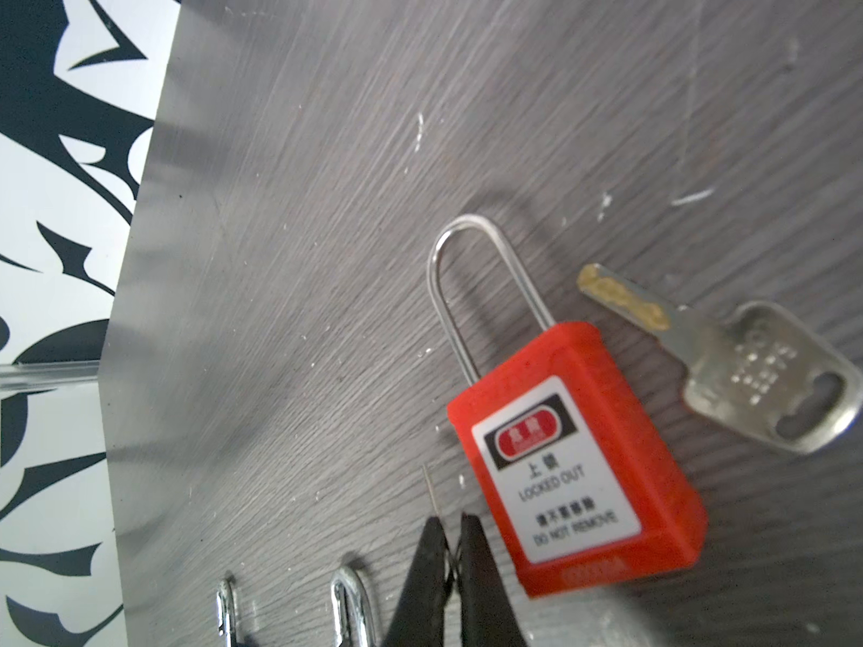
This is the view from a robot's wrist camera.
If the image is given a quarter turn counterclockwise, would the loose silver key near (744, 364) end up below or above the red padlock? above
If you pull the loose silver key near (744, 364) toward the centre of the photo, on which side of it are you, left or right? left
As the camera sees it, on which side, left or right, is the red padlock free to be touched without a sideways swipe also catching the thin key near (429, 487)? right
